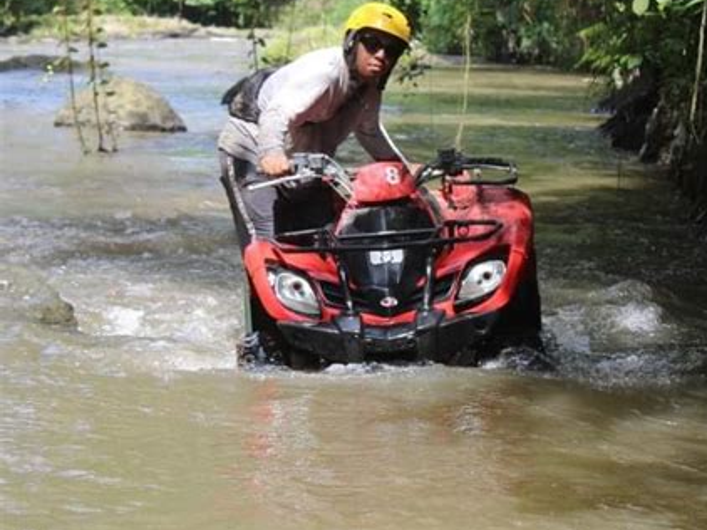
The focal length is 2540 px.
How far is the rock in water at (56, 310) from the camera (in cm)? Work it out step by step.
Endpoints: (35, 313), (75, 313)
Actual size ≈ 21.3 cm
Size in the image = 75 - 35 = 40 px
Distance from the camera = focal length × actual size / size in the image = 2540 × 21.3 / 40 = 1352.5 cm
